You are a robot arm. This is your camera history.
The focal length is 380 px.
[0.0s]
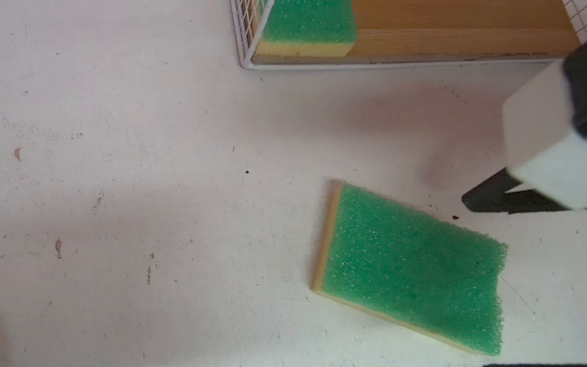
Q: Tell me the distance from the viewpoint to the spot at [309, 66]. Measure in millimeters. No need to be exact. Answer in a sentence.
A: The picture puts the spot at [309, 66] at a depth of 299 millimeters.
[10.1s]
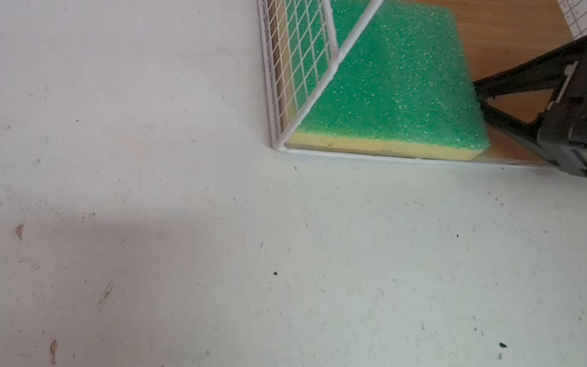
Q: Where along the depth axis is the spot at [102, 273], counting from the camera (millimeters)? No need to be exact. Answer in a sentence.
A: The spot at [102, 273] sits 187 millimeters from the camera.
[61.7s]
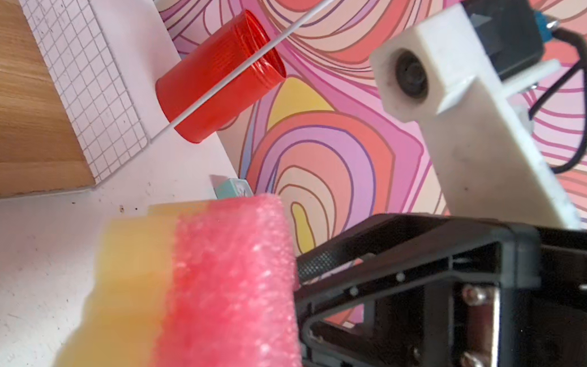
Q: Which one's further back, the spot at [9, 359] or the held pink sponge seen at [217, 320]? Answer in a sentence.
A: When the spot at [9, 359] and the held pink sponge seen at [217, 320] are compared by camera distance, the farther is the spot at [9, 359].
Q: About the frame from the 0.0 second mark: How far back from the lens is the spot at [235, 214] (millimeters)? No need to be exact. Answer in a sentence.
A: From where the picture was taken, the spot at [235, 214] is about 243 millimeters away.
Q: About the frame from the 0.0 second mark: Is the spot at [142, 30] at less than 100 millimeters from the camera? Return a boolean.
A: False
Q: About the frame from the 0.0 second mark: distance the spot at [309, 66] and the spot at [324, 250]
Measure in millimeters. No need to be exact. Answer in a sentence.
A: The actual distance between the spot at [309, 66] and the spot at [324, 250] is close to 130 millimeters.
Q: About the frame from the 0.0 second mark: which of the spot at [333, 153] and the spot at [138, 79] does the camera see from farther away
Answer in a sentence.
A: Of the two, the spot at [333, 153] and the spot at [138, 79], the farther is the spot at [333, 153].
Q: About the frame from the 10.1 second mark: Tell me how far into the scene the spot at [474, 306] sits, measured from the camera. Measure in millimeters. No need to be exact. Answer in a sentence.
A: Along the camera's viewing axis, the spot at [474, 306] is 277 millimeters out.
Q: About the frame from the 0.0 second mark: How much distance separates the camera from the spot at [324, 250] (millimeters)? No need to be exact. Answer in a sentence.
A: The distance between the lens and the spot at [324, 250] is 254 millimeters.
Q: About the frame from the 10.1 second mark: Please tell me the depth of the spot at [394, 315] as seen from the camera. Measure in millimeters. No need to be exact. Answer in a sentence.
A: Seen from the camera, the spot at [394, 315] lies at a depth of 251 millimeters.
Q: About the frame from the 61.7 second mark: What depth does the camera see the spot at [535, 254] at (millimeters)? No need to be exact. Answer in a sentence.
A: Along the camera's viewing axis, the spot at [535, 254] is 143 millimeters out.
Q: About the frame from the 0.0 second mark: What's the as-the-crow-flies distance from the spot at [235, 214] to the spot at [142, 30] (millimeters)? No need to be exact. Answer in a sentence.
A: The distance of the spot at [235, 214] from the spot at [142, 30] is about 143 millimeters.
